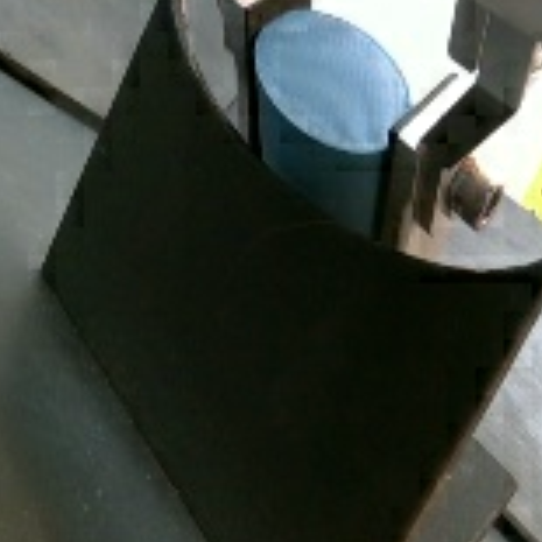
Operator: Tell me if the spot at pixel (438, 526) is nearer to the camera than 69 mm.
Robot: Nope
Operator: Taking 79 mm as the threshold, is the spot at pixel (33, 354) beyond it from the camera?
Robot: Yep
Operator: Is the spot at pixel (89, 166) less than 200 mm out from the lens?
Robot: Yep
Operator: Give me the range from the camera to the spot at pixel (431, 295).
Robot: Around 99 mm.
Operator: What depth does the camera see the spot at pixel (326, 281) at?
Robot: Its depth is about 112 mm.
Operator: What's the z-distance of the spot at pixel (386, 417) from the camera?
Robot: 100 mm from the camera.
